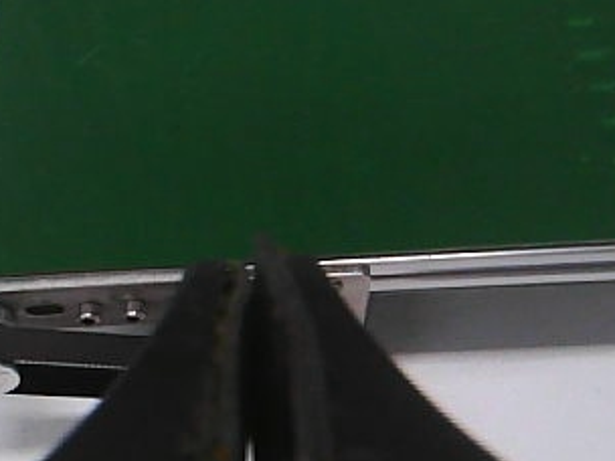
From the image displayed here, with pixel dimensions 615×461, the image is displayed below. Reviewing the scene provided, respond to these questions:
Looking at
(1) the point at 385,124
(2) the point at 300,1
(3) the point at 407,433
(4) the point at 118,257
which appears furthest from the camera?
(2) the point at 300,1

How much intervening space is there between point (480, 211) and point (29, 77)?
161mm

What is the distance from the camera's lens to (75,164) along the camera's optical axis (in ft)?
1.063

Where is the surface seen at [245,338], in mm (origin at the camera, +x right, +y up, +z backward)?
(-6, -11, -104)

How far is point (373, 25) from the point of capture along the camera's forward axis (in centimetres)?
35.5

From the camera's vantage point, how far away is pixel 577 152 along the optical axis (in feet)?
1.074

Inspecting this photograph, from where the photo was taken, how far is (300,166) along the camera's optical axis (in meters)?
0.324

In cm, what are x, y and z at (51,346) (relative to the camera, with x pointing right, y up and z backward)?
(-7.6, -3.4, -29.8)

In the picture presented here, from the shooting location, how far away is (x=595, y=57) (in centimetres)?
34.7

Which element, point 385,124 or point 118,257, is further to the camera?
point 385,124

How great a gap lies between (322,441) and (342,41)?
28.8 centimetres

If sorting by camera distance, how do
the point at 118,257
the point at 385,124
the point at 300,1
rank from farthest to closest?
the point at 300,1, the point at 385,124, the point at 118,257

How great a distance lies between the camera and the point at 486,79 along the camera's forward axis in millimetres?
342

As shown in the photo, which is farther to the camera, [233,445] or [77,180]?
[77,180]

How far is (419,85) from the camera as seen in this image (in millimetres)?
341

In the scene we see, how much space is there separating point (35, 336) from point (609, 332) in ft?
0.665

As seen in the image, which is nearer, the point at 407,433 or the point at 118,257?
the point at 407,433

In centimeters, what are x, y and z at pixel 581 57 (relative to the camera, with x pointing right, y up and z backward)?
(9.5, 6.0, -34.7)

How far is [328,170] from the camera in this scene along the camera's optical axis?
1.061 ft

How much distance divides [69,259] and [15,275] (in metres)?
0.017

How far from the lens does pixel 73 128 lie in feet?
1.088

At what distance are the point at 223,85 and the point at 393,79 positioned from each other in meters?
0.059

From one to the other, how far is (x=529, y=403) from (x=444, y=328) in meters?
0.038
